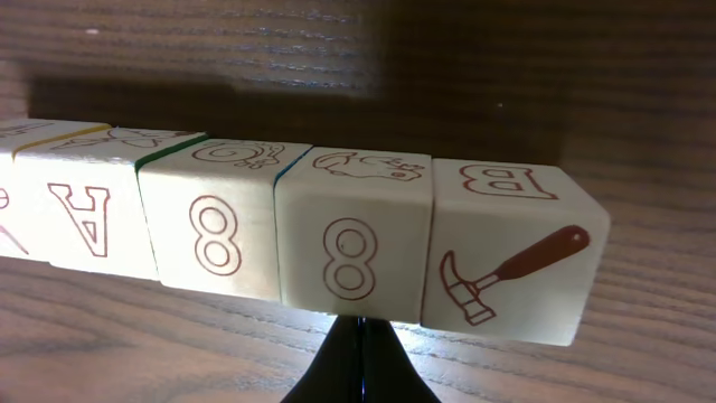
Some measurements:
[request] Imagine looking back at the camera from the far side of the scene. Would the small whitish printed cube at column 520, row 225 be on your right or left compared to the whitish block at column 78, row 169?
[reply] Left.
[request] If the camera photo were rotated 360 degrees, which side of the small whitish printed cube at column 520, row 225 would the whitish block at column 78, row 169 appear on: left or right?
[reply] Left.
